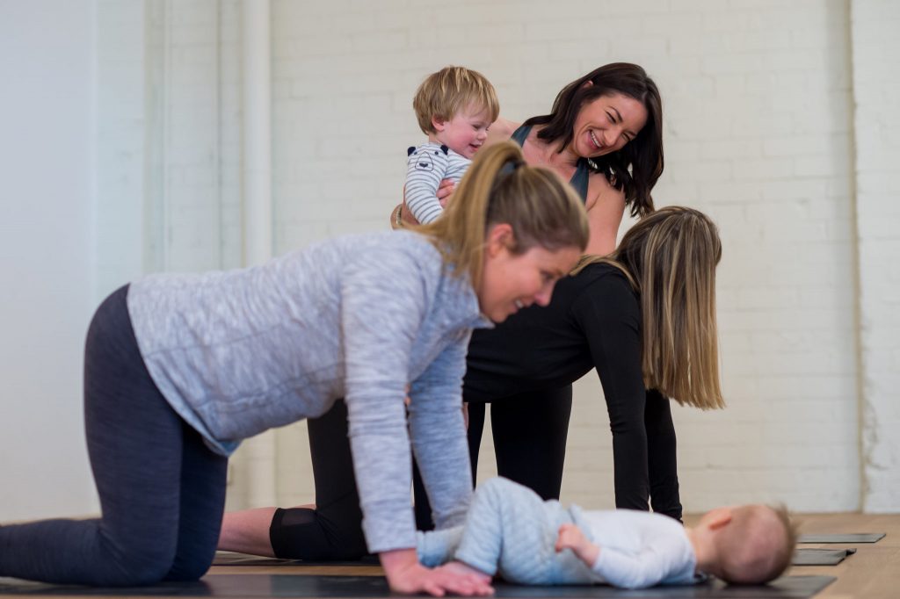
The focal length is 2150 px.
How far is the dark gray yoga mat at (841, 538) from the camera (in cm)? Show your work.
Opposite edges: (798, 537), (883, 537)
Actual size ~ 26.2 cm
Size in the image = 883 - 798 = 85 px
Depth = focal length * actual size / size in the image = 2150 * 26.2 / 85 = 662.7 cm
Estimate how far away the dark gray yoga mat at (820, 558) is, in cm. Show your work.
Opposite edges: (794, 553), (855, 553)
Actual size ~ 15.3 cm
Size in the image = 855 - 794 = 61 px
Depth = focal length * actual size / size in the image = 2150 * 15.3 / 61 = 539.3 cm
